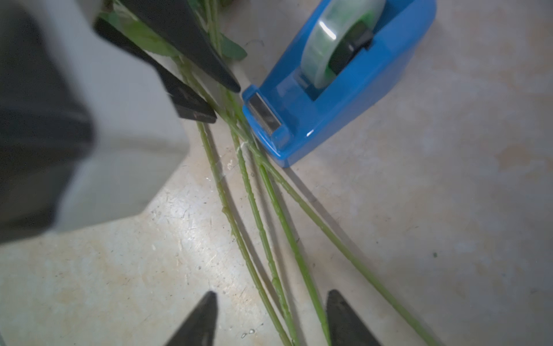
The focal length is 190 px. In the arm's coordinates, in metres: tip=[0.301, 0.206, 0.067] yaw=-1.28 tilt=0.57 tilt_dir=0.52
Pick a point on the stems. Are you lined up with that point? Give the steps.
Stems: at (259, 228)
Where the gripper would land: (284, 257)
Offset right in the image ≈ -0.019 m
Offset up in the image ≈ 0.019 m
Image right, in the arm's axes = (cos(yaw), sin(yaw)) = (cos(-1.28), sin(-1.28)) = (0.287, -0.958)
Image up, in the arm's axes = (-sin(yaw), cos(yaw)) = (0.958, 0.287)
Move = offset right * image right + offset up * image up = -0.019 * (0.287, -0.958) + 0.019 * (0.958, 0.287) = (0.013, 0.024) m
New position = tip + move = (0.301, 0.206) + (0.013, 0.024) = (0.314, 0.230) m
Distance to move = sqrt(0.013^2 + 0.024^2) = 0.027 m
Lined up (within 0.02 m)? 0.027 >= 0.02, so no
